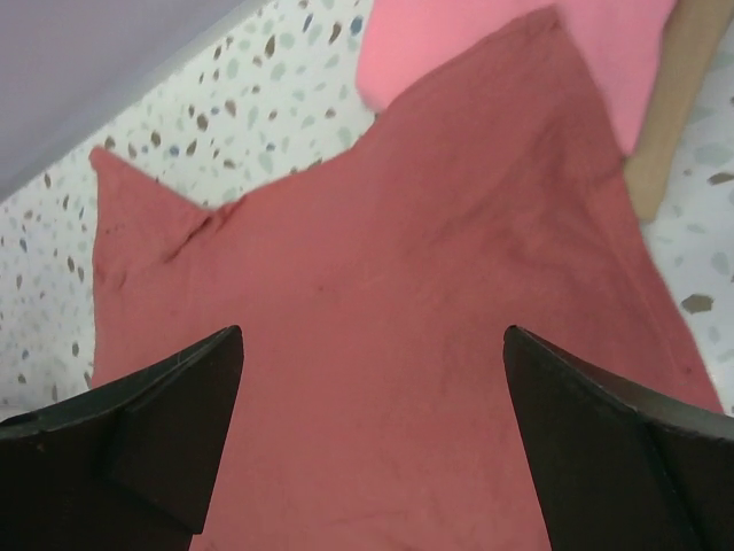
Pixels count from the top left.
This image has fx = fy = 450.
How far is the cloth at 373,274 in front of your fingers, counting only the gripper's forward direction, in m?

0.191 m

